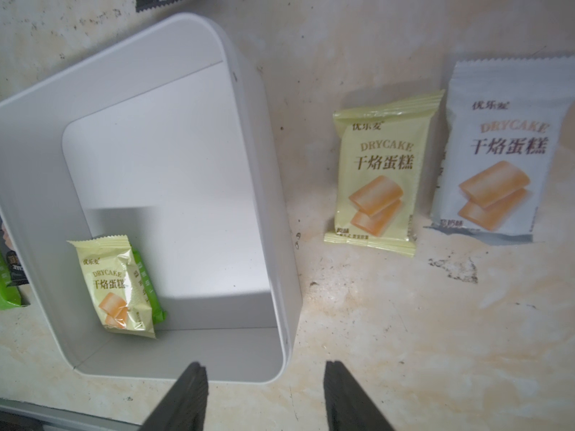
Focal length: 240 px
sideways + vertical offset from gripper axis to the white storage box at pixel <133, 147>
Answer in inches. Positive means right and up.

[-4.1, 2.1]

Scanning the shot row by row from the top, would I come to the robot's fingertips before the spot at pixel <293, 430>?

yes

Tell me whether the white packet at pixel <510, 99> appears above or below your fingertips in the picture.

above

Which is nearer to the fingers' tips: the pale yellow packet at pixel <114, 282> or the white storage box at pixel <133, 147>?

pale yellow packet

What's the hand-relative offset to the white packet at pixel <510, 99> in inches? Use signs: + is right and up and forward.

[4.6, 3.4, 2.7]

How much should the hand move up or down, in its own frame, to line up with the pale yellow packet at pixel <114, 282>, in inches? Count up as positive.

-1.3

